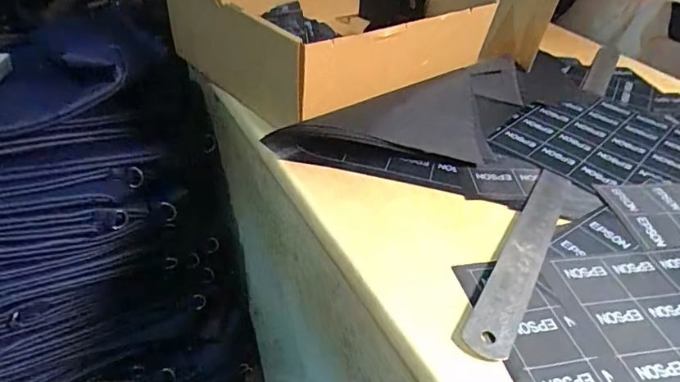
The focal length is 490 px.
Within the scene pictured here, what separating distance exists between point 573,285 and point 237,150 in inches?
20.36

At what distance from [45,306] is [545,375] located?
58.1cm

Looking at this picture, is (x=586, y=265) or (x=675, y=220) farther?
(x=675, y=220)

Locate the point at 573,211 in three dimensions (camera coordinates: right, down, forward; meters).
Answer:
(0.195, 0.017, 0.413)

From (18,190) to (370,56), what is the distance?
0.41m

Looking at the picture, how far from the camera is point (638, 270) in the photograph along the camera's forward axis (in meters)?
0.36

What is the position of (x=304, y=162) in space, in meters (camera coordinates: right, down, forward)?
(-0.032, -0.026, 0.447)

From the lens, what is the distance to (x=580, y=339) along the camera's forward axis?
0.31 m

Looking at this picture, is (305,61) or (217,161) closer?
(305,61)

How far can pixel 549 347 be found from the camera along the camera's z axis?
0.996 ft

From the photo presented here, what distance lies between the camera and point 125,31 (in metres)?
0.85

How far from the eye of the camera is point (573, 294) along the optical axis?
33.8 cm

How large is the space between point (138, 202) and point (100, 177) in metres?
0.06

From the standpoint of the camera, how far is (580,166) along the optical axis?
46.0cm

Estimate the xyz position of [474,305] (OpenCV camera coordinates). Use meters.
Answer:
(0.088, 0.074, 0.321)

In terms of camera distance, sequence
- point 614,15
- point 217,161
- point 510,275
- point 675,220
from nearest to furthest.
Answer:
point 510,275 < point 675,220 < point 217,161 < point 614,15

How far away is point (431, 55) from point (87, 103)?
38.5 centimetres

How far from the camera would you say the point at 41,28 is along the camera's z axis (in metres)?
0.97

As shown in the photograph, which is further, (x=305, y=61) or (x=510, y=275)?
(x=305, y=61)

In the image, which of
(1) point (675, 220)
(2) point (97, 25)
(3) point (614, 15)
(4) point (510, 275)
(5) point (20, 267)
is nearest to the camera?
(4) point (510, 275)

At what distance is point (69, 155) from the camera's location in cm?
57.7

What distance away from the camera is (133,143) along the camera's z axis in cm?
61.7

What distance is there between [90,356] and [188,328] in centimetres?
14.6
